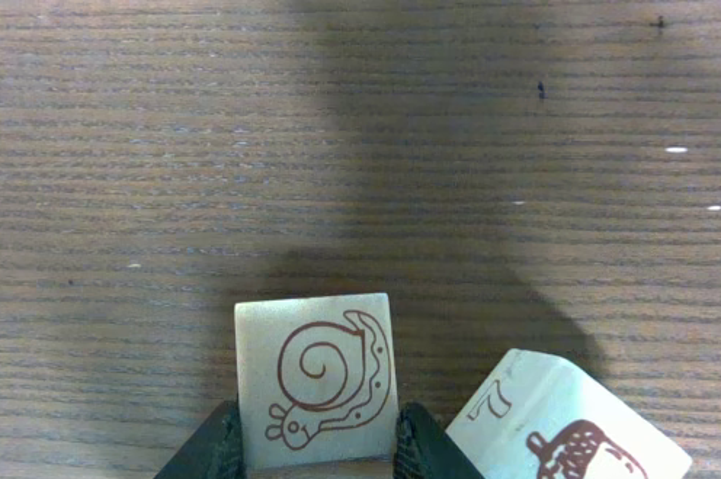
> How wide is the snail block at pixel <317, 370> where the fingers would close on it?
Roughly 2.9 centimetres
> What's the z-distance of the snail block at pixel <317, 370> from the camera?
Roughly 8.8 centimetres
